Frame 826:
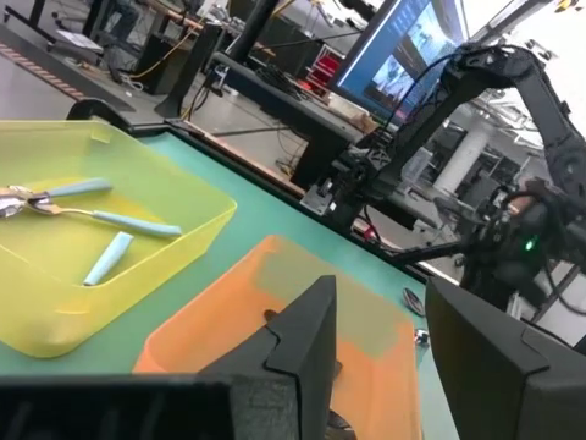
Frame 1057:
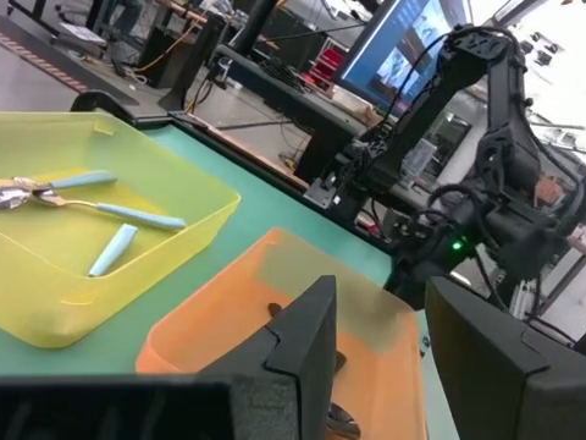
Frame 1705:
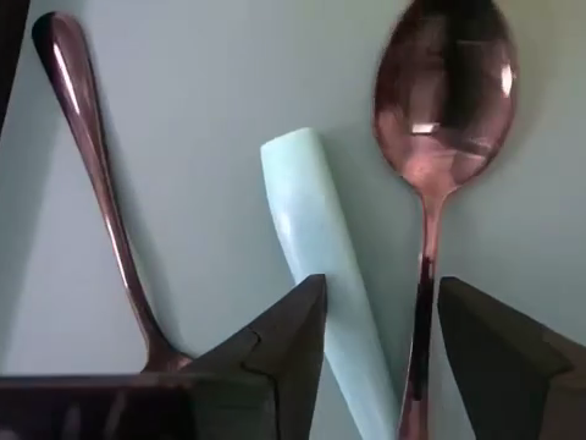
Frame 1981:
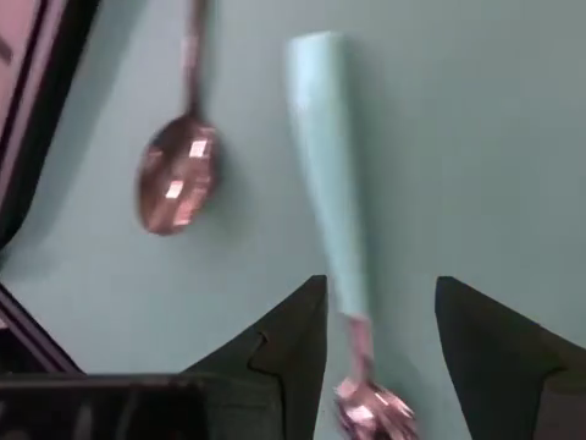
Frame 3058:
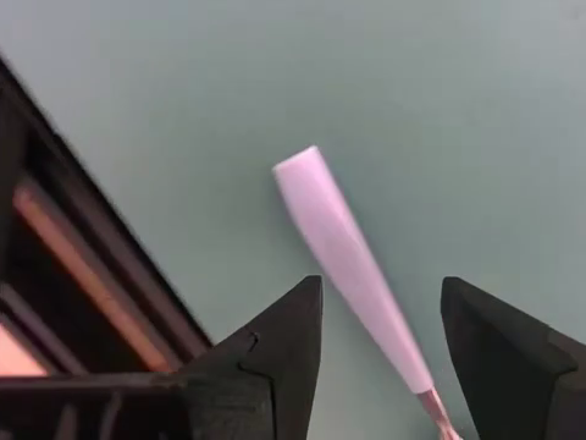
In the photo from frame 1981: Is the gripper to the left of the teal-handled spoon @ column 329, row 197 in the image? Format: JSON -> {"result": false}
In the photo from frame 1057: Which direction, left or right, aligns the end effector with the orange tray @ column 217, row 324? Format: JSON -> {"result": "left"}
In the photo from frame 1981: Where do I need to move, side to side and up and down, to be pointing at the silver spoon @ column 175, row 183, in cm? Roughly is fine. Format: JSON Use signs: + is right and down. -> {"right_cm": -10, "down_cm": -1}
